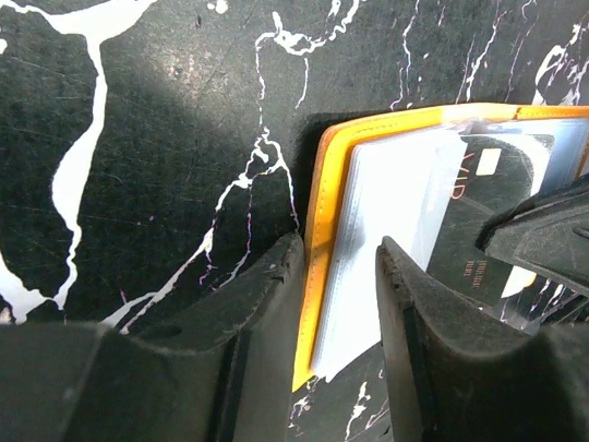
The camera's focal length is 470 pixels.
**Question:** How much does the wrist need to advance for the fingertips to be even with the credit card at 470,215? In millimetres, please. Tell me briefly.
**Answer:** The credit card at 470,215: 30 mm.

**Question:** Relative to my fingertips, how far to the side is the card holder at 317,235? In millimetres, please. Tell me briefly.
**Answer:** 6 mm to the left, roughly.

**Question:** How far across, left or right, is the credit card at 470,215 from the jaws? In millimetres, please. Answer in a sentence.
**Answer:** It comes to 54 mm to the right.

